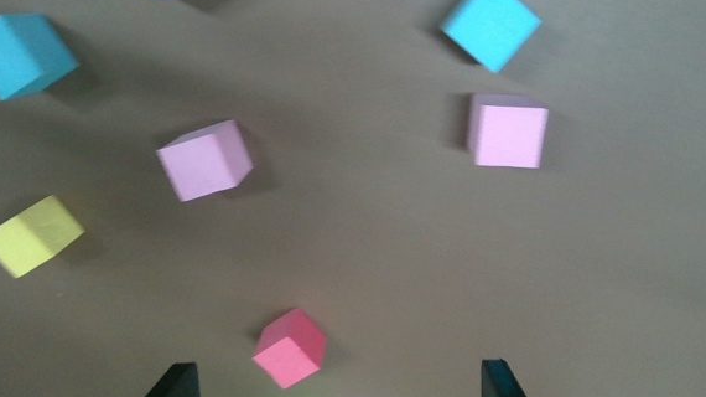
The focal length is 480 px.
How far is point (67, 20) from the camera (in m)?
0.500
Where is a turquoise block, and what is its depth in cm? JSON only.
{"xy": [21, 56], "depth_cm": 45.7}
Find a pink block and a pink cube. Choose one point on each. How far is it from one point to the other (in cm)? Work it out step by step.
Pink block: at (206, 161), depth ≈ 48.7 cm
Pink cube: at (291, 345), depth ≈ 57.0 cm
Difference in the image plane ≈ 22.5 cm
Depth difference = 57.0 − 48.7 = 8.3 cm
Distance = √(difference in the image plane² + depth difference²) = √(22.5² + 8.3²) = 24.0 cm
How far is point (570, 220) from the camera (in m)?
0.552
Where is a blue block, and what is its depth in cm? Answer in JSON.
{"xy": [489, 22], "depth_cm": 42.1}
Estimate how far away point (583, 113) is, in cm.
50.6
